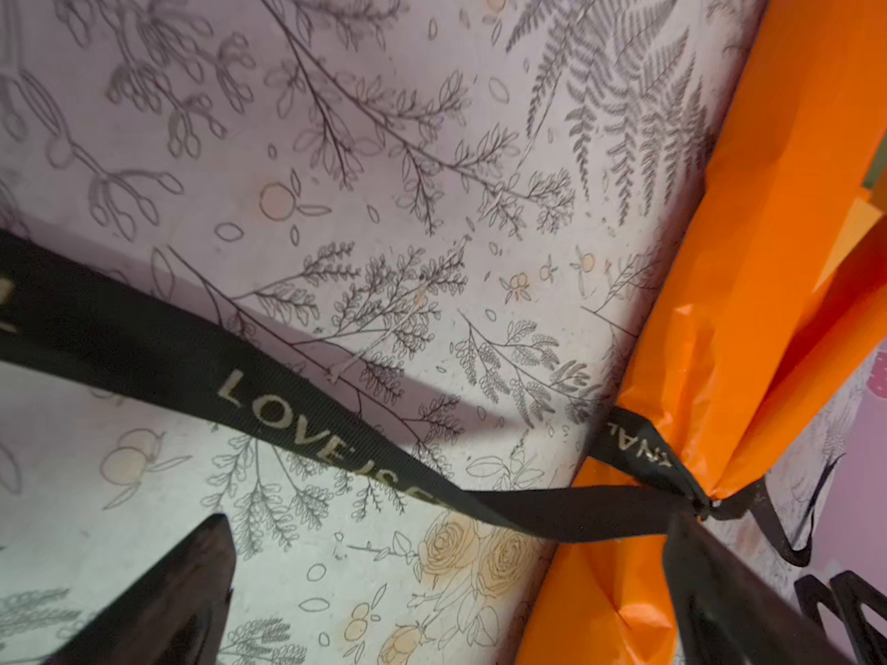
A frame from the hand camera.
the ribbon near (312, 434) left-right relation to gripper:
left
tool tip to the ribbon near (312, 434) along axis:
3 cm
